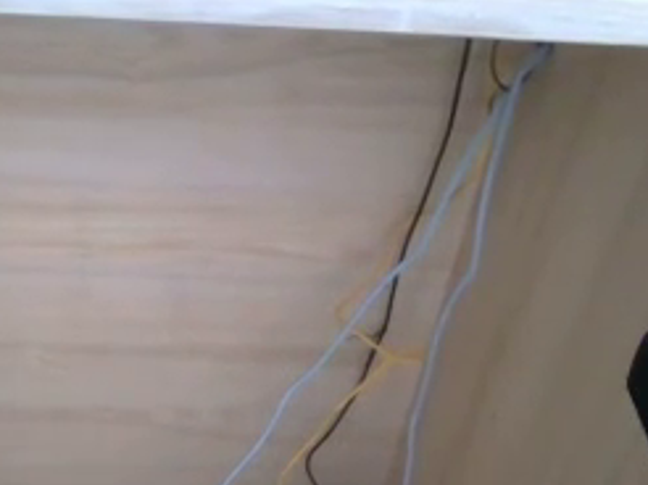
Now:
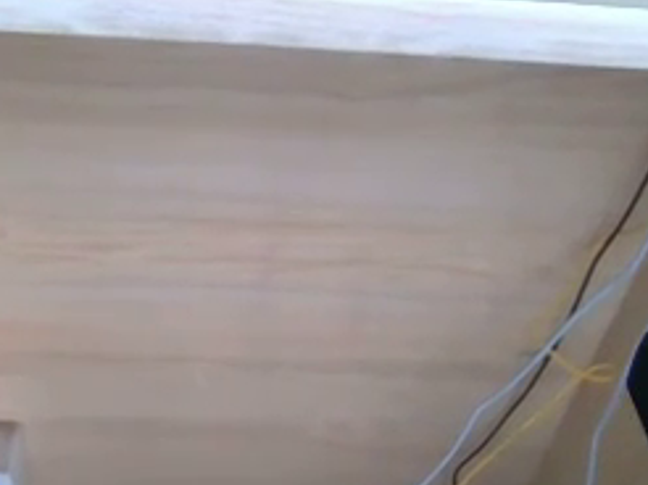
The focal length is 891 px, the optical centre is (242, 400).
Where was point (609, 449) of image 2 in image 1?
[437, 433]
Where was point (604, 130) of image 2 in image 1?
[387, 109]
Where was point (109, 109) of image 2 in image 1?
out of view
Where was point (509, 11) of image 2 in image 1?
out of view
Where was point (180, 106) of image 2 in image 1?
out of view
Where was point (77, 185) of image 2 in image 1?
out of view
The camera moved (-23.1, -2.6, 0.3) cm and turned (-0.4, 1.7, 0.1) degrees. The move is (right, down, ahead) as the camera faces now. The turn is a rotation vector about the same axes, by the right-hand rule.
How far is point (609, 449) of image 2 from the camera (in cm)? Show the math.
Same point in image 1: (437, 433)
Lens distortion: small
With the camera's turn undone = (437, 433) rotated by (0.4, -1.7, -0.1) degrees = (409, 426)
Shift in x = 409 - 609 = -200 px
Pixels from centre = 409 - 242 = 167 px
Depth = (focal length × move right - pixels from centre × move ahead) / shift = (891 × (-23.1) - 167 × 0.3) / (-200) = (-20582.1 - 50.1) / (-200) = -20632.2 / (-200) = 103.2 cm
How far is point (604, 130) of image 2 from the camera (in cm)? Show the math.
Same point in image 1: (387, 109)
Lens distortion: small
With the camera's turn undone = (387, 109) rotated by (0.4, -1.7, -0.1) degrees = (360, 103)
Shift in x = 360 - 604 = -244 px
Pixels from centre = 360 - 242 = 118 px
Depth = (focal length × move right - pixels from centre × move ahead) / shift = (891 × (-23.1) - 118 × 0.3) / (-244) = (-20582.1 - 35.4) / (-244) = -20617.5 / (-244) = 84.5 cm
